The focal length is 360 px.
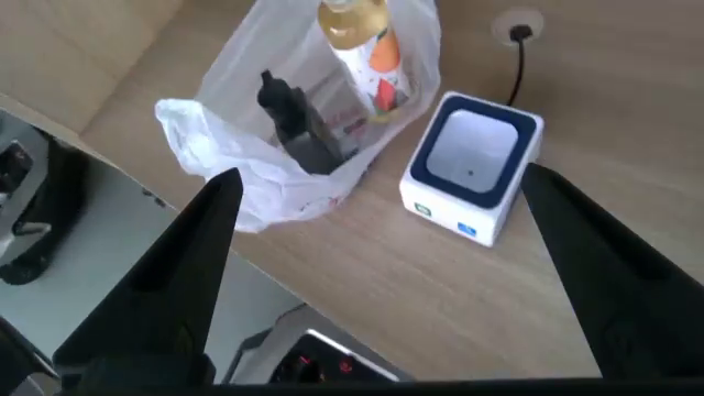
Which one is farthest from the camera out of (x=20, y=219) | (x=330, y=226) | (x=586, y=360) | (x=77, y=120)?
(x=20, y=219)

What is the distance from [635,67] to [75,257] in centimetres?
191.7

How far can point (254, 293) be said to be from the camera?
119.9cm

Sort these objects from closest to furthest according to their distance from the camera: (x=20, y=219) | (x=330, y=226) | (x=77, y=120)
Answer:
(x=330, y=226)
(x=77, y=120)
(x=20, y=219)

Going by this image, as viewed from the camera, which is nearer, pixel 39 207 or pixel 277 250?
pixel 277 250

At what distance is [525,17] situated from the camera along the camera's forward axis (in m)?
0.466

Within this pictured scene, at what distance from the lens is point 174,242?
90 millimetres

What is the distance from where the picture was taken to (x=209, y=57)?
609 mm

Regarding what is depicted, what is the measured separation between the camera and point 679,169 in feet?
1.118

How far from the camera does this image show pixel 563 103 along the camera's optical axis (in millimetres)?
402

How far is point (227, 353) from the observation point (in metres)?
1.143

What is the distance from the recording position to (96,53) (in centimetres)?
60.2

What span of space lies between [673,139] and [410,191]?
0.873 feet

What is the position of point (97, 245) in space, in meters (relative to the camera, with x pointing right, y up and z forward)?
(-1.089, -0.212, 1.526)

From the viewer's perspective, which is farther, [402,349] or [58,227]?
[58,227]

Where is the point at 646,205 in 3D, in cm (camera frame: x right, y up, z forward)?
(27.6, -0.8, 33.5)

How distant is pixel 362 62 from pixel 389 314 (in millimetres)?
253

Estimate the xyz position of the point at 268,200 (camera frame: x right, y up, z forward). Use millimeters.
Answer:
(-81, -4, 352)

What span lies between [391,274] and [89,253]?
64.33 inches

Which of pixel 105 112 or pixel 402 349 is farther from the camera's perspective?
pixel 105 112

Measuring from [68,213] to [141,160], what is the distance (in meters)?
1.367

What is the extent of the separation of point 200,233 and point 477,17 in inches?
20.26

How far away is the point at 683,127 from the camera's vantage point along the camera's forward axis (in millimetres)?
356
